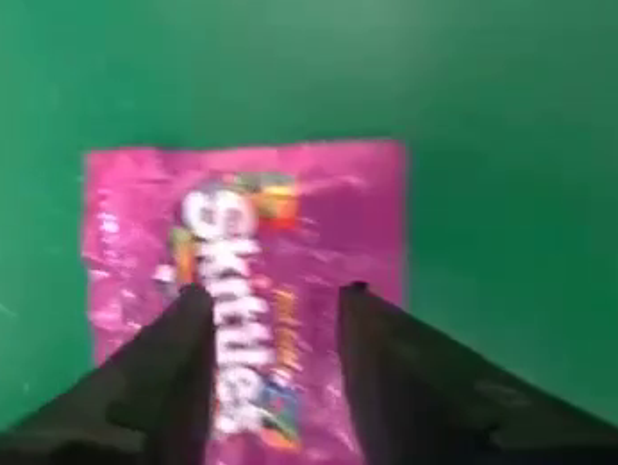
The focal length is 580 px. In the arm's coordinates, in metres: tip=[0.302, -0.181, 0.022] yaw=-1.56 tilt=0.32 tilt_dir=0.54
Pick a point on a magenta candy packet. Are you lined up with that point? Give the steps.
Magenta candy packet: at (247, 285)
Spot straight below the gripper: (283, 294)
Gap right in the image ≈ -0.007 m
Gap up in the image ≈ 0.002 m
Image right, in the arm's axes = (cos(yaw), sin(yaw)) = (cos(-1.56), sin(-1.56)) = (0.011, -1.000)
Image up, in the arm's axes = (-sin(yaw), cos(yaw)) = (1.000, 0.011)
Move = gap right × image right + gap up × image up = -0.007 × (0.011, -1.000) + 0.002 × (1.000, 0.011) = (0.002, 0.007) m
Target = tip + move = (0.302, -0.181) + (0.002, 0.007) = (0.304, -0.174) m
Distance to move = √(0.002² + 0.007²) = 0.007 m
Lined up (within 0.02 m)? 0.007 < 0.02, so yes
